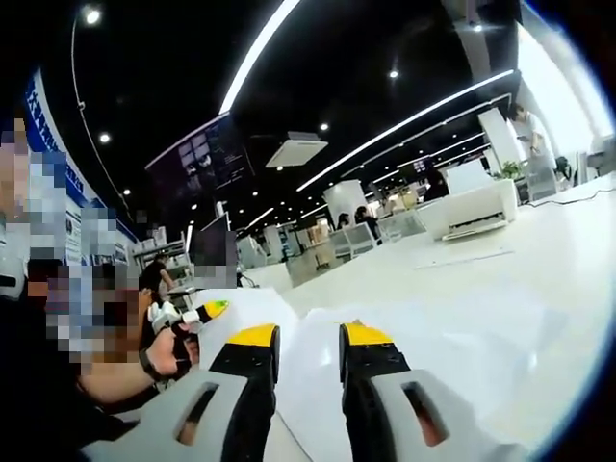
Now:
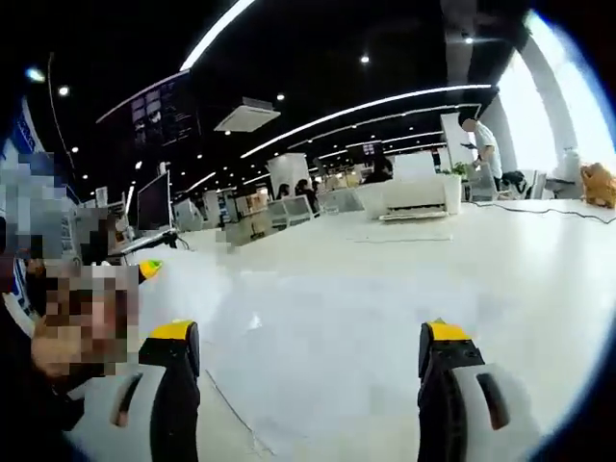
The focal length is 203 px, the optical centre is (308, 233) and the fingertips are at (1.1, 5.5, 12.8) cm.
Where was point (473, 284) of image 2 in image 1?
[537, 296]
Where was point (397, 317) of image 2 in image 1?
[466, 343]
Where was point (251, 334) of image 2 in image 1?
[322, 370]
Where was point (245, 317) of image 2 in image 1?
[315, 353]
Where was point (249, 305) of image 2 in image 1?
[318, 341]
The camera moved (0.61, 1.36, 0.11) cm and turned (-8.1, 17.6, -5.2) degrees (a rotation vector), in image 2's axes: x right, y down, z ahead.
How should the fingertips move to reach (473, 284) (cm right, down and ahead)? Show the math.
In image 1: (537, 296)
Lens distortion: too large to triangulate
Depth by eye ≈ 21.4 cm
Right of the camera ≈ 23.6 cm
Down from the camera ≈ 7.3 cm
Offset = (right, down, depth) − fingertips = (23.6, 7.3, 21.4) − (1.1, 5.5, 12.8) = (22.5, 1.8, 8.6) cm
Between the fingers? no
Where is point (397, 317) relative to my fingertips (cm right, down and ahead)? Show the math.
In image 1: (466, 343)
Lens distortion: too large to triangulate
Depth by eye ≈ 21.7 cm
Right of the camera ≈ 10.9 cm
Down from the camera ≈ 10.2 cm
Offset = (right, down, depth) − fingertips = (10.9, 10.2, 21.7) − (1.1, 5.5, 12.8) = (9.8, 4.7, 8.9) cm
Between the fingers? no
